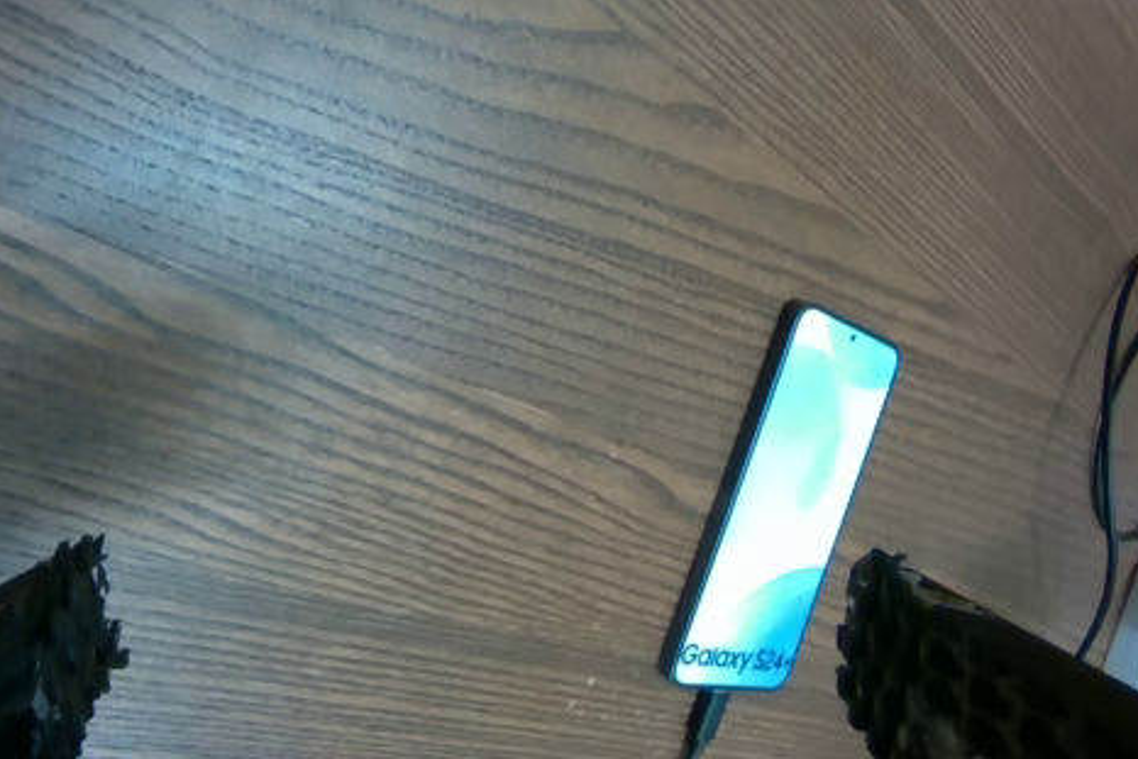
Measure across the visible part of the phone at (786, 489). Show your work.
Real size ≈ 15.6 cm
Edge pixels: (716, 689), (847, 321)
Apparent size = √((847 - 716)² + (689 - 321)²) = 391 px
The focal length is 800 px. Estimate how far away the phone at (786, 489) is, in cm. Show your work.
Distance = focal length × real size / apparent size = 800 × 15.6 / 391 = 31.9 cm
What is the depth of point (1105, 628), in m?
0.55
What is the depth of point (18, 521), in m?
0.18
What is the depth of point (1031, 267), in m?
0.40
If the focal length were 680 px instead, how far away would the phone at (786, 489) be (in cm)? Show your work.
Distance = focal length × real size / apparent size = 680 × 15.6 / 391 = 27.1 cm
